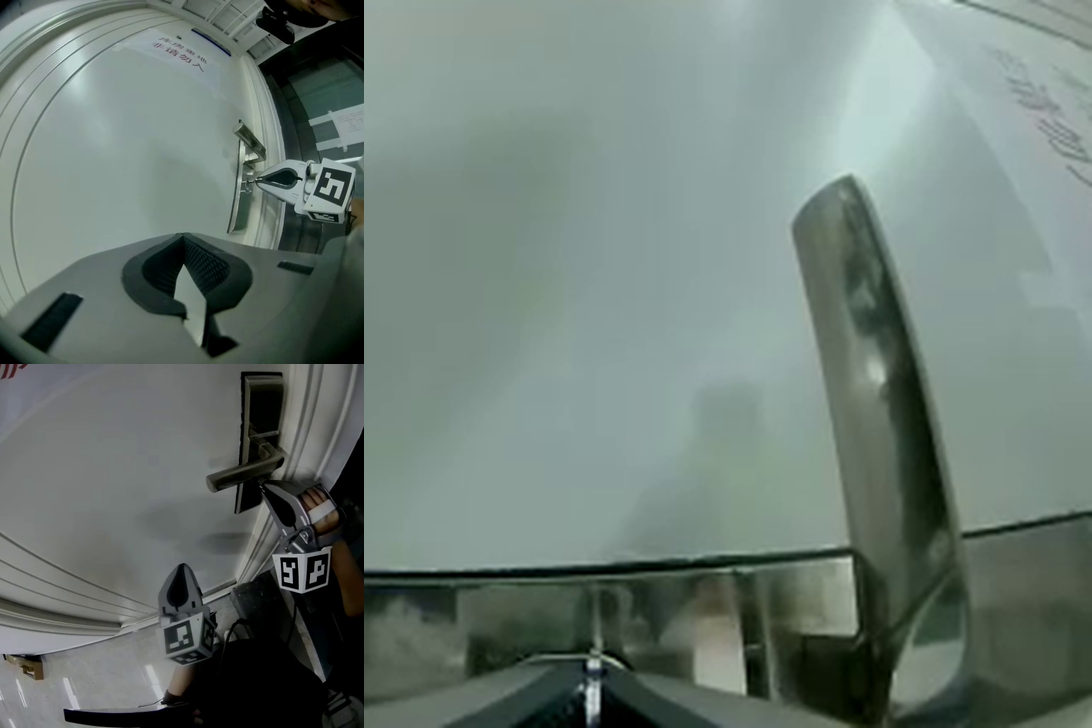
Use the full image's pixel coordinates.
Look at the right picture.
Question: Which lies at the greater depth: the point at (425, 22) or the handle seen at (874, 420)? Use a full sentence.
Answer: Checking the point at (425, 22) against the handle seen at (874, 420), the farther from the camera turns out to be the point at (425, 22).

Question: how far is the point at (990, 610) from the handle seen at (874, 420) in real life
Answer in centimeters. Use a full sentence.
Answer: The estimated distance from the point at (990, 610) to the handle seen at (874, 420) is 10.7 cm.

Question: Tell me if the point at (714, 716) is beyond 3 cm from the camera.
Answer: yes

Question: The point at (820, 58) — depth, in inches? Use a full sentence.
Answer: In camera coordinates, the point at (820, 58) has a depth of 11.8 in.

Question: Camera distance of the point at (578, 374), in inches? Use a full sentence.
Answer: In camera coordinates, the point at (578, 374) has a depth of 6.7 in.

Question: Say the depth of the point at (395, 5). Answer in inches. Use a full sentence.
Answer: The estimated depth of the point at (395, 5) from the camera is 10.6 in.

